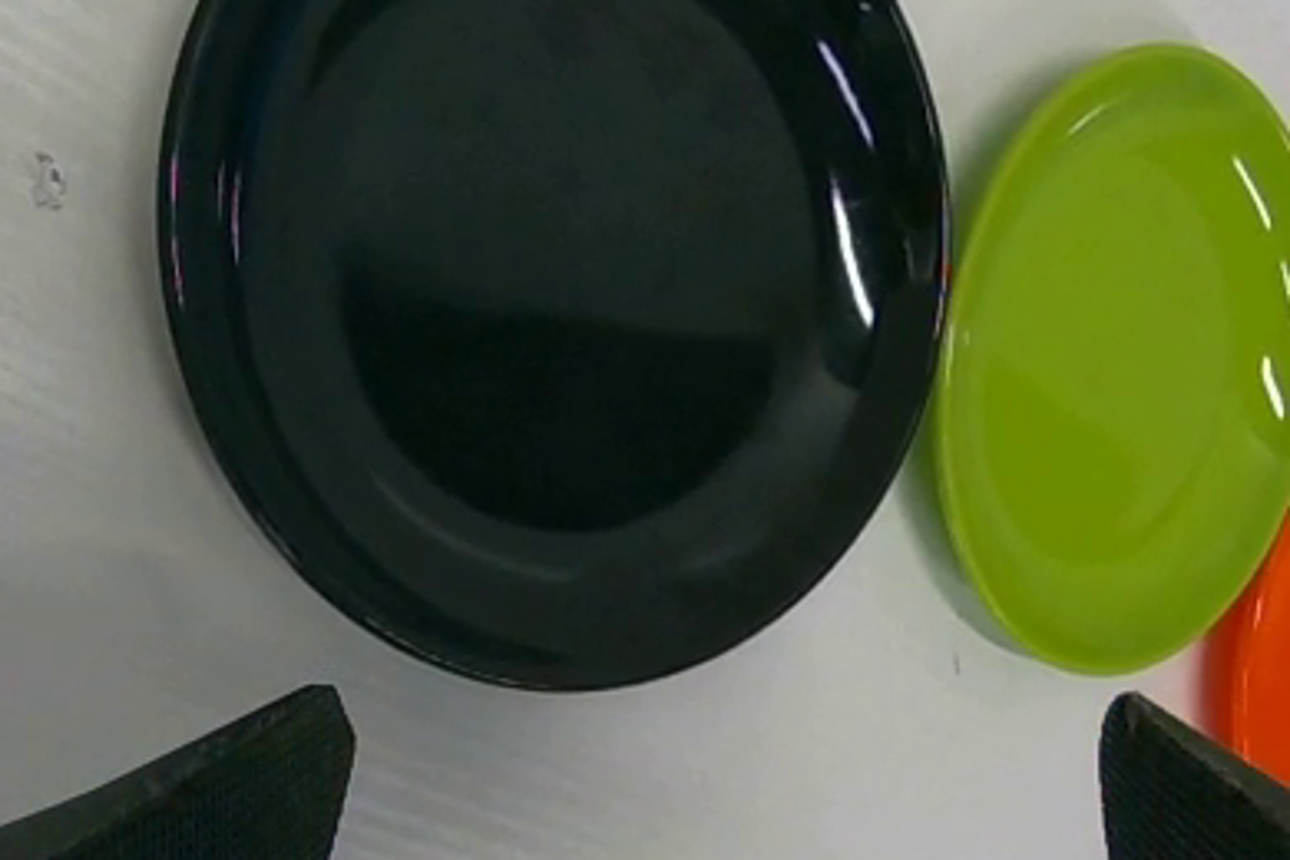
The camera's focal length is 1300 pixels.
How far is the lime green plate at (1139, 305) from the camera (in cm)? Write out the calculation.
Real size ≈ 14.7 cm
Edges: (1089, 668), (1178, 49)
Size in pixels = √((1178 − 1089)² + (668 − 49)²) = 625 px
Depth = focal length × real size ÷ size in pixels = 1300 × 14.7 ÷ 625 = 30.6 cm
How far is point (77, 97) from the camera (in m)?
0.178
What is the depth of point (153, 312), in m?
0.189
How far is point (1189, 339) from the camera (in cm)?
33.6
